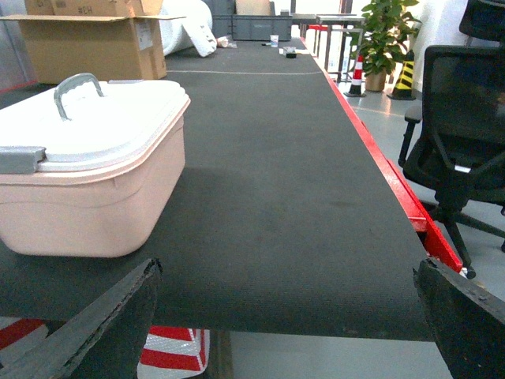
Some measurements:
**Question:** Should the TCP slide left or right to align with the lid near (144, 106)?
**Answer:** left

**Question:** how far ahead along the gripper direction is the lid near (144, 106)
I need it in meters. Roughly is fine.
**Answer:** 0.38 m

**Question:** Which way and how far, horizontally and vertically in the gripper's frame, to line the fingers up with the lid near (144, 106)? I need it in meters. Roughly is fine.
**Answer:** left by 0.18 m, down by 0.05 m

